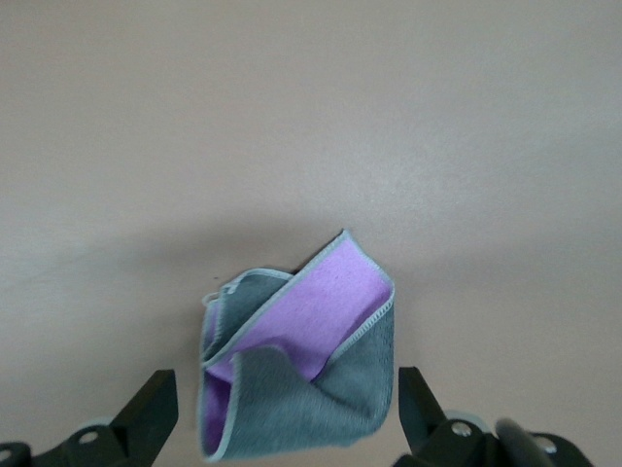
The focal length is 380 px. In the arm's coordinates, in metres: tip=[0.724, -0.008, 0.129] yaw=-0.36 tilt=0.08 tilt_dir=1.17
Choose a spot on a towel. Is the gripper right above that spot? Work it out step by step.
Towel: at (296, 347)
Where the gripper would land: (297, 309)
Gap right in the image ≈ -0.001 m
Gap up in the image ≈ -0.028 m
Image right, in the arm's axes = (cos(yaw), sin(yaw)) = (cos(-0.36), sin(-0.36)) = (0.936, -0.352)
Image up, in the arm's axes = (-sin(yaw), cos(yaw)) = (0.352, 0.936)
Move = gap right · image right + gap up · image up = -0.001 · (0.936, -0.352) + (-0.028) · (0.352, 0.936) = (-0.011, -0.026) m
Target = tip + move = (0.724, -0.008) + (-0.011, -0.026) = (0.713, -0.034) m
Distance to move = √((-0.011)² + (-0.026)²) = 0.028 m
Lined up (within 0.02 m)? 0.028 ≥ 0.02, so no
